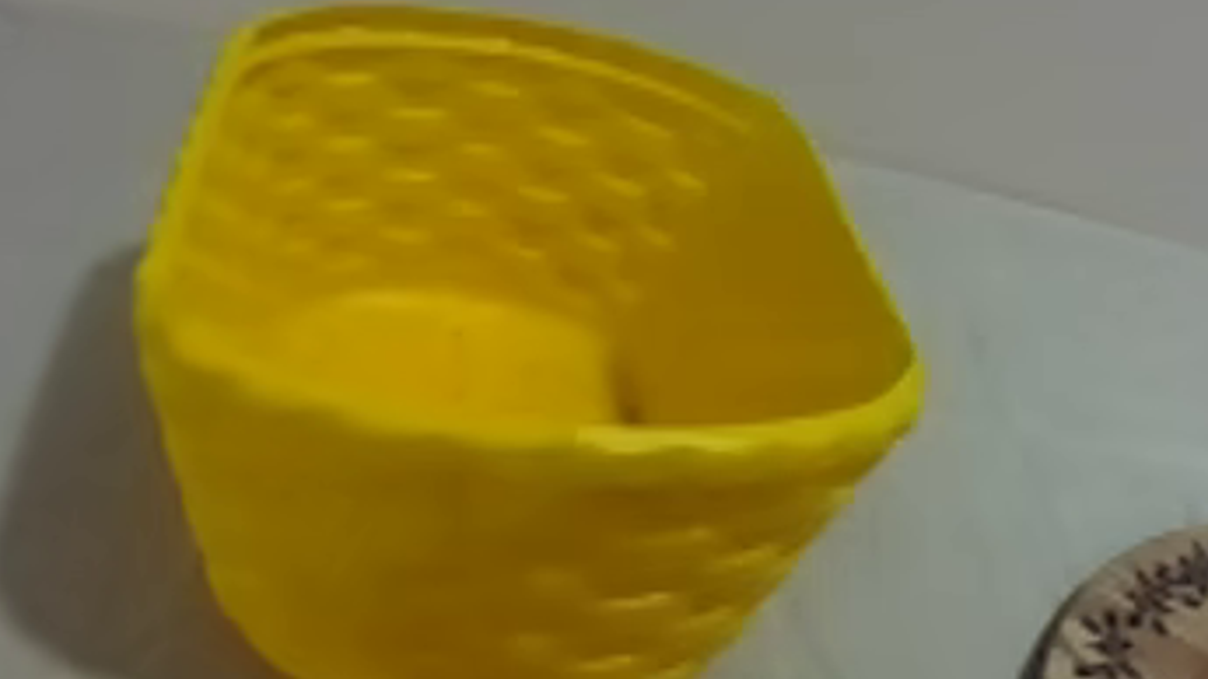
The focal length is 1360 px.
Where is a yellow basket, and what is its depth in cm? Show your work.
Position in the image: (491, 568)
Edges: (137, 288), (871, 472)
Size in the image = √((871 - 137)² + (472 - 288)²) = 757 px
Actual size ≈ 17.3 cm
Depth = focal length · actual size / size in the image = 1360 · 17.3 / 757 = 31.1 cm
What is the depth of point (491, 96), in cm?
45.4
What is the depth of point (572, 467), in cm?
27.6
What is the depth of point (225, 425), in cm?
27.0
